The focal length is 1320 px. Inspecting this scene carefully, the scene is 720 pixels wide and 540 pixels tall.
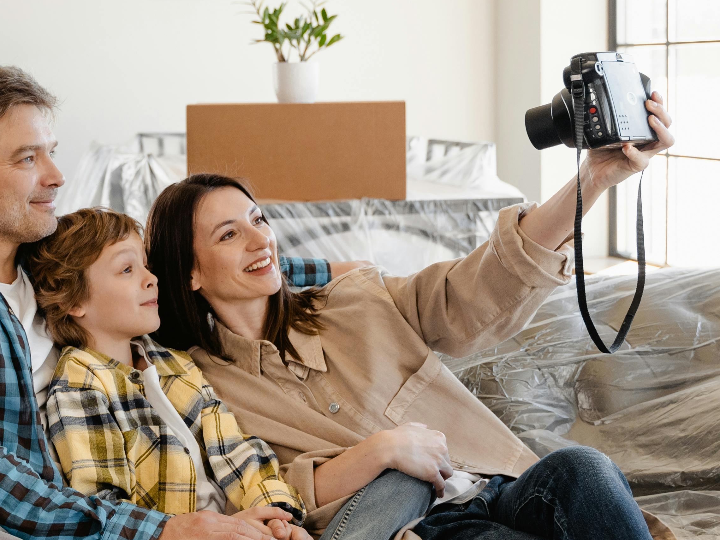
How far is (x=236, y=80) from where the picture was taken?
4537 millimetres

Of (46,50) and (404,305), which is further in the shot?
(46,50)

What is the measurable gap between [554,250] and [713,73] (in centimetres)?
245

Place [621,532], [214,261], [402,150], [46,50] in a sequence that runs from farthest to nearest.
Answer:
[46,50]
[402,150]
[214,261]
[621,532]

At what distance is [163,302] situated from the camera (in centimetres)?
171

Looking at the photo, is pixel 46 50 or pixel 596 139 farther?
pixel 46 50

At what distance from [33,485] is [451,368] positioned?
86cm

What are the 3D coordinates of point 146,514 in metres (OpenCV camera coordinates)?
(-0.22, 0.26, 1.38)

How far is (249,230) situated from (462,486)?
1.36ft

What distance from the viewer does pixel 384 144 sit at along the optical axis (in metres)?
2.45

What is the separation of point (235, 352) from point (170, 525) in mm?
377

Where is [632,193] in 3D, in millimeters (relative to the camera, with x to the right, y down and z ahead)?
(890, -256, 4497)

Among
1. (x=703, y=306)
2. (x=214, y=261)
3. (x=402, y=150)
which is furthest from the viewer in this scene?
(x=402, y=150)

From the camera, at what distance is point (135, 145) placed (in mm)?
4222

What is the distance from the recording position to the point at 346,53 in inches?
183

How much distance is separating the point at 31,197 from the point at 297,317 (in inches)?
15.9

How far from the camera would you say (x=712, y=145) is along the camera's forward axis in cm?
395

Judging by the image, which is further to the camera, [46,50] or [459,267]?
[46,50]

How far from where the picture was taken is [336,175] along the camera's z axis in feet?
8.00

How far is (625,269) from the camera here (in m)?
4.36

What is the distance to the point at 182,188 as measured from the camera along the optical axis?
67.5 inches

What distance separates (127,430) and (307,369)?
0.96 feet

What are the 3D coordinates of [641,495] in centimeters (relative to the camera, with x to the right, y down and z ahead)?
(39, 31, 191)
